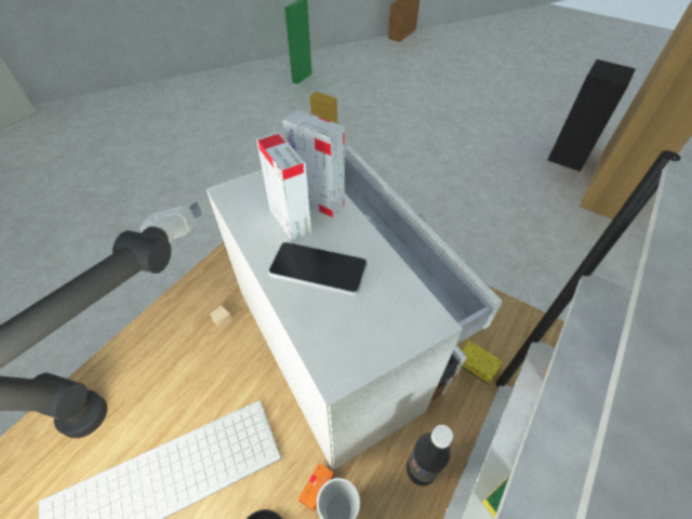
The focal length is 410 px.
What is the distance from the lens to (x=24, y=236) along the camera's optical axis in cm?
204.4

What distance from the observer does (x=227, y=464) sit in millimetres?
805

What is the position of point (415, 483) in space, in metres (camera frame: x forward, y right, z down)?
(0.797, 0.136, 0.437)

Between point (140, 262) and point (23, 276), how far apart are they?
61.85 inches

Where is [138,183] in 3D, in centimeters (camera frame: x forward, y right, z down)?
(230.0, -116.3, -42.8)

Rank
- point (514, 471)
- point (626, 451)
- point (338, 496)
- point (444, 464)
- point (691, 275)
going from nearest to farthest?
point (626, 451) → point (691, 275) → point (514, 471) → point (444, 464) → point (338, 496)

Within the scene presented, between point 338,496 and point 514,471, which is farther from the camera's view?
point 338,496

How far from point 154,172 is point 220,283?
157.9cm

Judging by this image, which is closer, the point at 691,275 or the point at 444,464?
the point at 691,275

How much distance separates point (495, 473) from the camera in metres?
0.616

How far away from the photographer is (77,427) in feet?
2.725

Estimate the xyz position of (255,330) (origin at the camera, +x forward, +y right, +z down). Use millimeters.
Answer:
(1012, -223, 175)

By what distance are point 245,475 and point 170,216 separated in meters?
0.560

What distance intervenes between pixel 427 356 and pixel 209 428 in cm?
51.2

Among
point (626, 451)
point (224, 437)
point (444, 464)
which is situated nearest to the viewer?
point (626, 451)

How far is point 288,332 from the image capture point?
1.978 feet

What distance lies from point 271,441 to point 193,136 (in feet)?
7.354

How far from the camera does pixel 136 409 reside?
889 millimetres

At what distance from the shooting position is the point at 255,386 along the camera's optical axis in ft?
3.025

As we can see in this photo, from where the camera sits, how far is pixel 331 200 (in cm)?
72.0

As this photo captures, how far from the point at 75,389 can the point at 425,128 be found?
240.1 cm

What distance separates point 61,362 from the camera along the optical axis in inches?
63.75
